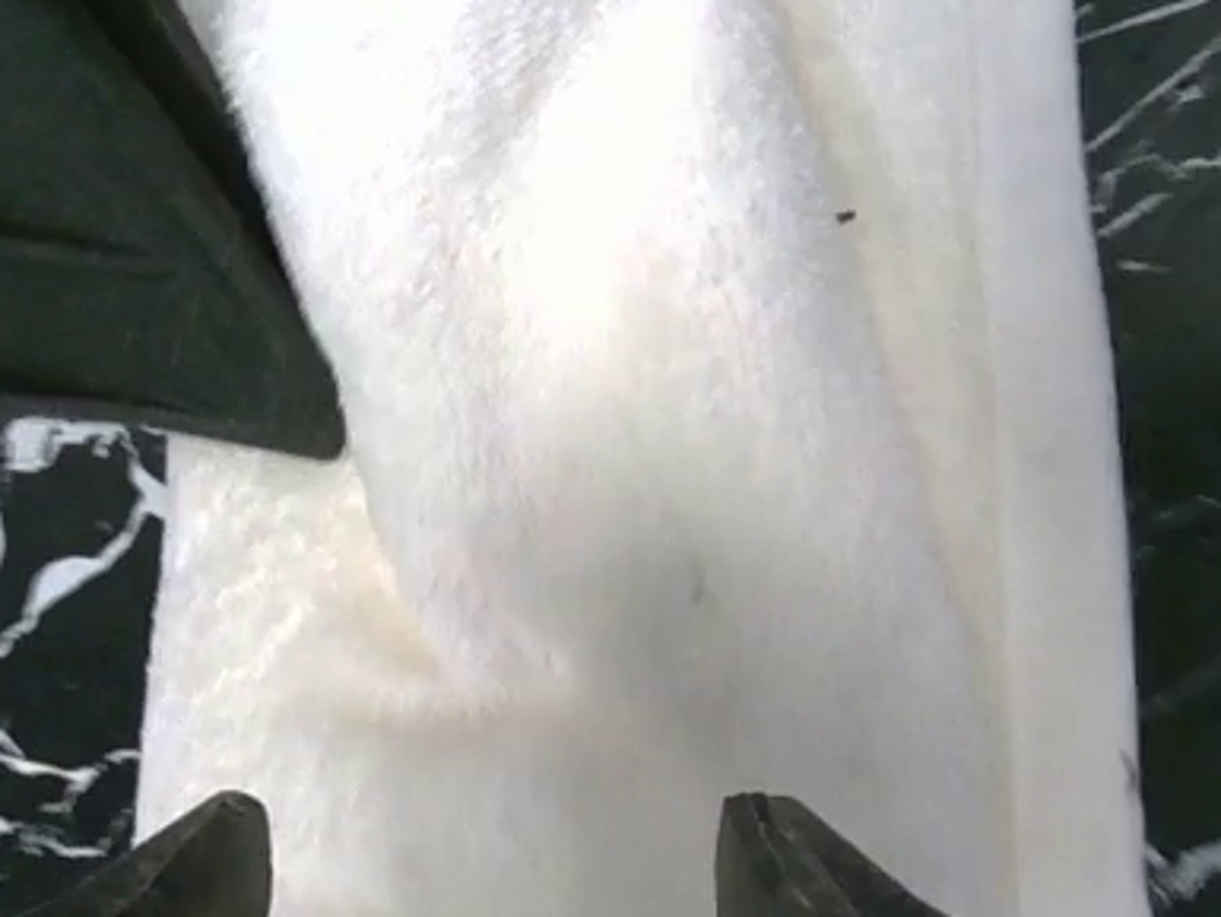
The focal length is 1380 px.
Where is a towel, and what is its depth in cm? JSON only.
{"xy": [699, 553], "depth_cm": 18.3}
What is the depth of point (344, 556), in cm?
20.5
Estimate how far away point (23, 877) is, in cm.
29.3
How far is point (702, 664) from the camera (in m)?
0.188
